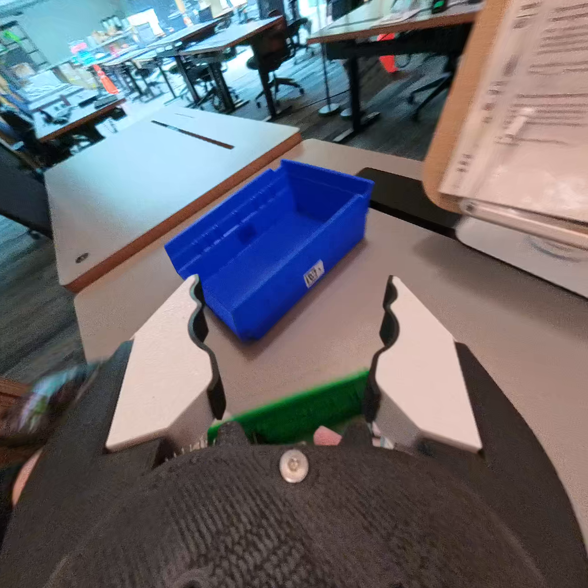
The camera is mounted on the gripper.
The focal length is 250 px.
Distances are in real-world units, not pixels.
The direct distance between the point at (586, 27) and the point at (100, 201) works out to 42.5 in.
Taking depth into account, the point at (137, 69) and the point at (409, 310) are 245.8 in apart.
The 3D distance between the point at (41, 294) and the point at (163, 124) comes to 71.9 in.
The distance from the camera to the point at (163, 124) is 47.7 in.
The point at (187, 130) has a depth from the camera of 41.3 in.
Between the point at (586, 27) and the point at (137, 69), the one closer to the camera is the point at (586, 27).
